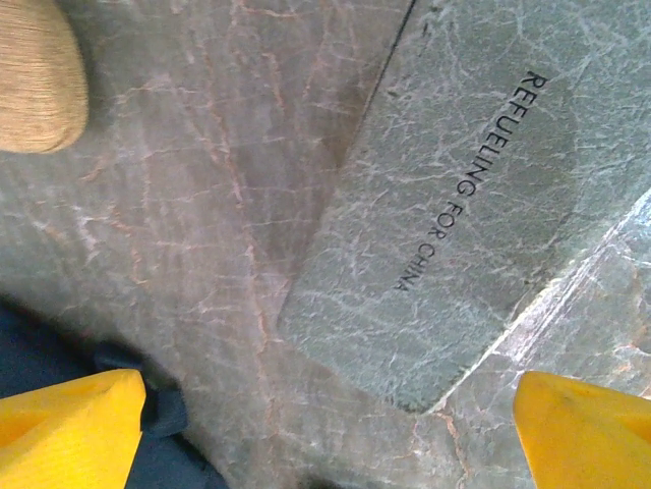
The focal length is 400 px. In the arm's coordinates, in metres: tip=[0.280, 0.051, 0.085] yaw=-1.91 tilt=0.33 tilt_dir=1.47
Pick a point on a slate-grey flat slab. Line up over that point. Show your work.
Slate-grey flat slab: pixel (458, 204)
Where the gripper would land: (369, 294)
Gap right in the image ~ 0.021 m
Gap up in the image ~ 0.034 m
Image right, in the arm's axes = (cos(yaw), sin(yaw)) = (cos(-1.91), sin(-1.91)) = (-0.333, -0.943)
Image up, in the arm's axes = (-sin(yaw), cos(yaw)) = (0.943, -0.333)
Move = gap right * image right + gap up * image up = 0.021 * (-0.333, -0.943) + 0.034 * (0.943, -0.333) = (0.025, -0.031) m
Goal = tip + move = (0.280, 0.051) + (0.025, -0.031) = (0.305, 0.020) m
Length of the move = sqrt(0.025**2 + (-0.031)**2) = 0.040 m
Lined up before moving (within 0.02 m)? 0.040 >= 0.02, so no
